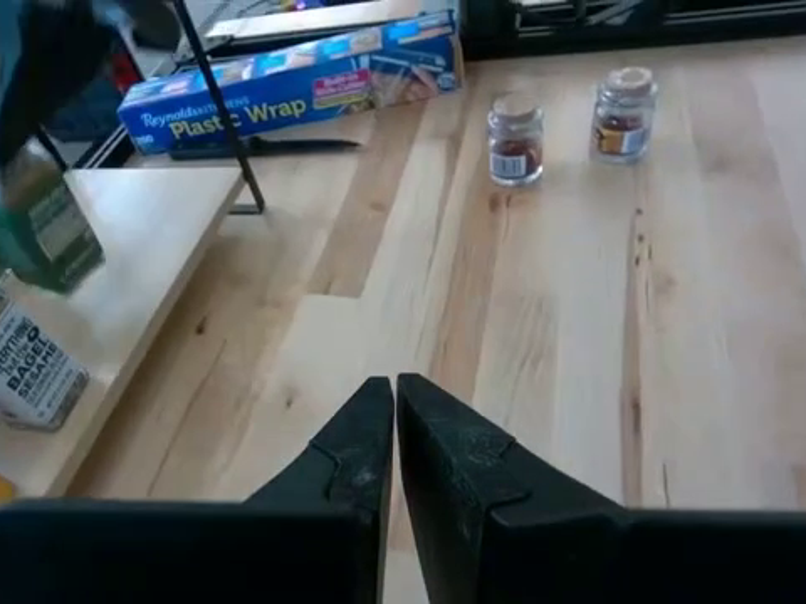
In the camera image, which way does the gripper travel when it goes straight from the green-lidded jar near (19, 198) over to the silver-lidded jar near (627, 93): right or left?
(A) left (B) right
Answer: B
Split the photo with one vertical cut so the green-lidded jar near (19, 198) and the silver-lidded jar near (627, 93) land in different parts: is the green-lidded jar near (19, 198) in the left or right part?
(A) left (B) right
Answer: A
